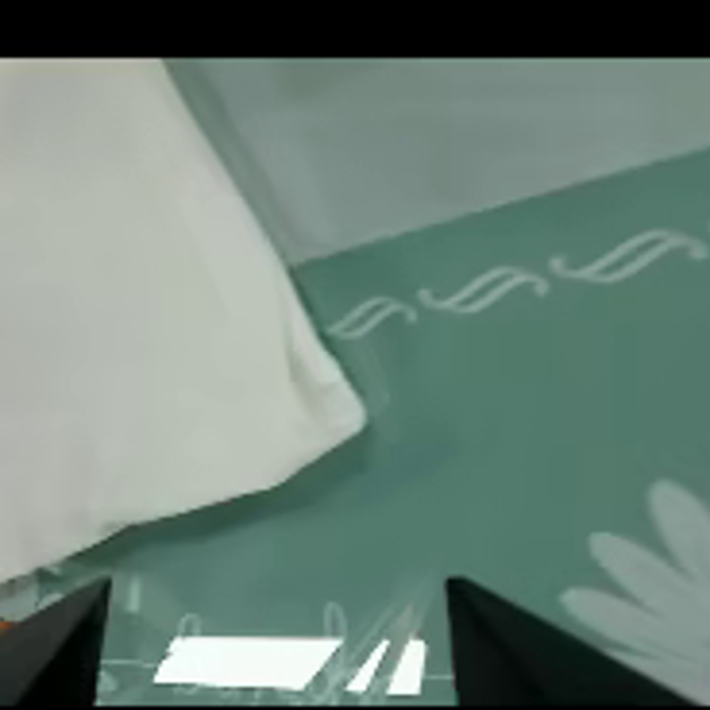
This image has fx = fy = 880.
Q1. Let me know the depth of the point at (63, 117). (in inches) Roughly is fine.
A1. Maybe 12 in.

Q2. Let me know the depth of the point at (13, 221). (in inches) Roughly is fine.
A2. Maybe 13 in.

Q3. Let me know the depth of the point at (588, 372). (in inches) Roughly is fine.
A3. Maybe 10 in.

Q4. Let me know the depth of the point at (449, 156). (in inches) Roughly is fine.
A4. Maybe 10 in.

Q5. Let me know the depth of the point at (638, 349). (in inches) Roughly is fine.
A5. Maybe 9 in.

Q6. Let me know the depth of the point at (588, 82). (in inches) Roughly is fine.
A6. Maybe 9 in.

